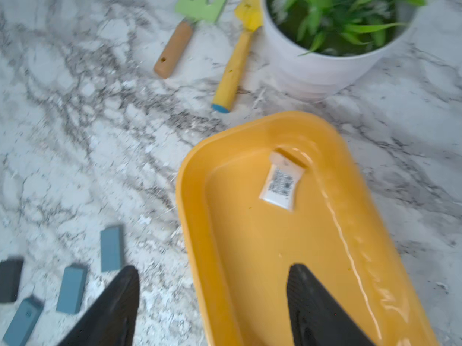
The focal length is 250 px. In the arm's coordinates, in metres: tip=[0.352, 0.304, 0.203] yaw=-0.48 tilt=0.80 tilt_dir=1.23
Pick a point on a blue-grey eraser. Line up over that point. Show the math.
Blue-grey eraser: at (74, 274)
Spot straight below the gripper: (232, 248)
Error right in the picture: about -0.184 m
Error up in the picture: about -0.029 m
Picture right, in the arm's axes = (cos(yaw), sin(yaw)) = (cos(-0.48), sin(-0.48)) = (0.887, -0.462)
Picture up, in the arm's axes = (-sin(yaw), cos(yaw)) = (0.462, 0.887)
Move = error right * picture right + error up * picture up = -0.184 * (0.887, -0.462) + (-0.029) * (0.462, 0.887) = (-0.177, 0.059) m
Goal = tip + move = (0.352, 0.304) + (-0.177, 0.059) = (0.175, 0.363) m
Distance to move = sqrt((-0.177)^2 + 0.059^2) = 0.187 m
Lined up already (within 0.02 m)? 0.187 >= 0.02, so no
